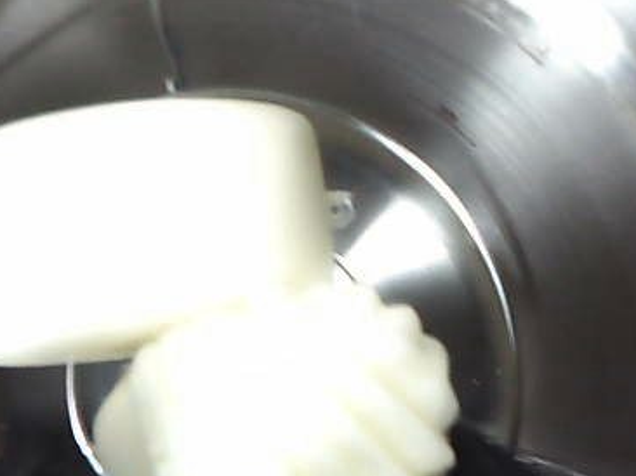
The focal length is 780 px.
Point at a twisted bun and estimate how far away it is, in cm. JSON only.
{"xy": [282, 442], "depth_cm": 9.7}
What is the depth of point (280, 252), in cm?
10.9
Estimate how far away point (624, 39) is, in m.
0.10
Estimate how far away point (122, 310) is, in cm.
10.5
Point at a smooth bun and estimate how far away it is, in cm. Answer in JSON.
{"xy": [125, 224], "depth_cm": 10.5}
